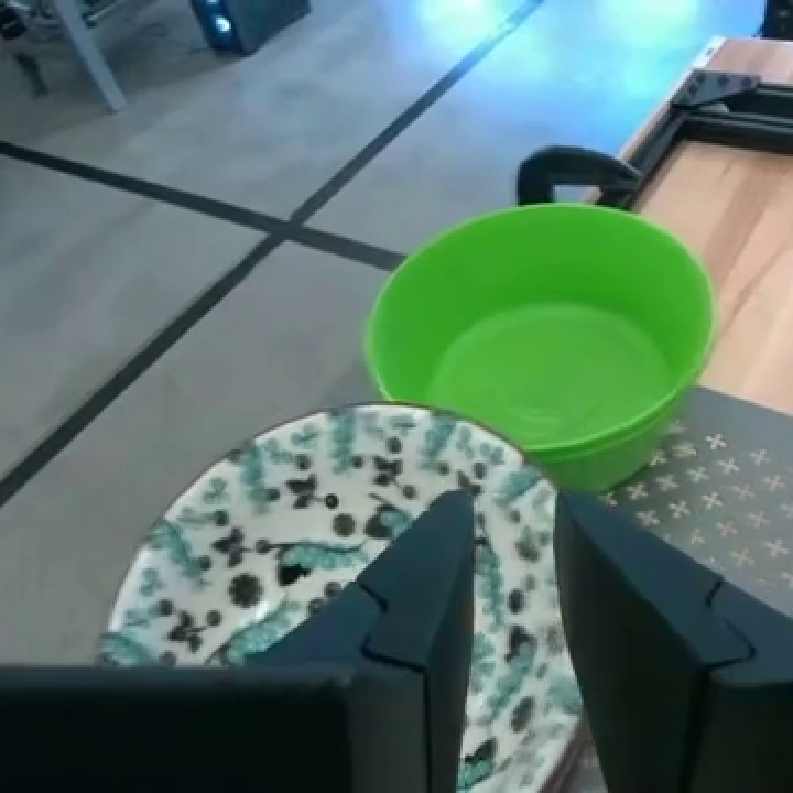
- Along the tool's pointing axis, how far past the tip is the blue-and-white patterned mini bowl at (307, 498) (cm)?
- 9.2 cm
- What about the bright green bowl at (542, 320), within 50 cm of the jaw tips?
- yes
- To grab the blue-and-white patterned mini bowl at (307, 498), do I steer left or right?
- left
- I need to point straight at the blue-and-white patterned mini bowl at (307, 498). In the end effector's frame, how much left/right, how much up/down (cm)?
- 5.3 cm to the left / 4.3 cm down
